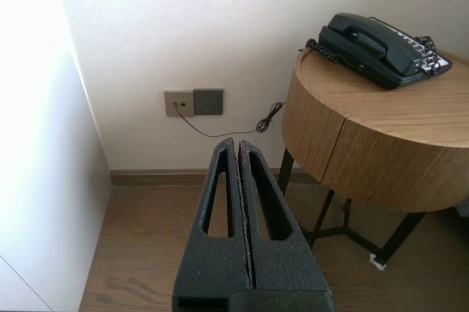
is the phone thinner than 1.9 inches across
no
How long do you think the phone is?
9.1 inches
